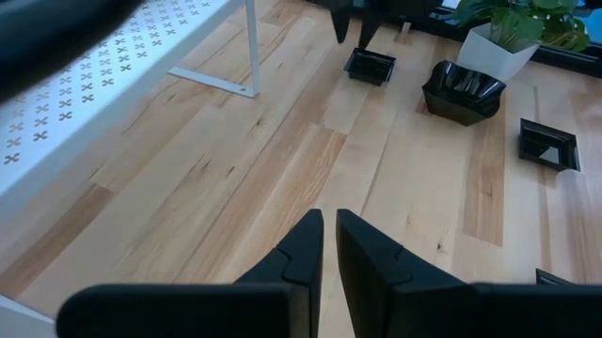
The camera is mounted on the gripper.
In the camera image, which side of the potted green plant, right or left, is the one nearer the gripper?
Left.
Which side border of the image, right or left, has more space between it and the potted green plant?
Left.
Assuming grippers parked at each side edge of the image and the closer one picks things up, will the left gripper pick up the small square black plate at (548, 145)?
No.
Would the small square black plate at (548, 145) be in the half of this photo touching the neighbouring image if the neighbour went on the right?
Yes.
